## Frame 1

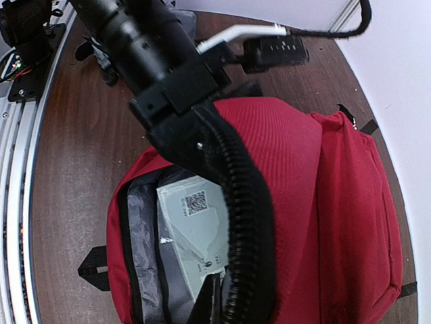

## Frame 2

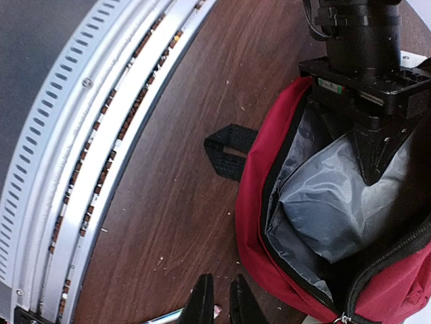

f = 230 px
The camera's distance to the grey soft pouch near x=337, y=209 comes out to 17.1 centimeters.
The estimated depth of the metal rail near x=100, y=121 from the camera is 21.7 centimeters.
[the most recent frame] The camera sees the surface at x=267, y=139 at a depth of 22.7 centimeters.
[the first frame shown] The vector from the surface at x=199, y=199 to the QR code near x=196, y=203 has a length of 0.4 centimeters.
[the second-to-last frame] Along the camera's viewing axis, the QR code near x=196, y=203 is 18.7 centimeters out.
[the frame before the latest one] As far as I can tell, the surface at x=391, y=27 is 39.7 centimeters from the camera.
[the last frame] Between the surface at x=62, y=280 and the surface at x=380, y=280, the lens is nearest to the surface at x=380, y=280.
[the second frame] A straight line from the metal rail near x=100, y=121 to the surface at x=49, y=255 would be 16.6 centimeters long.
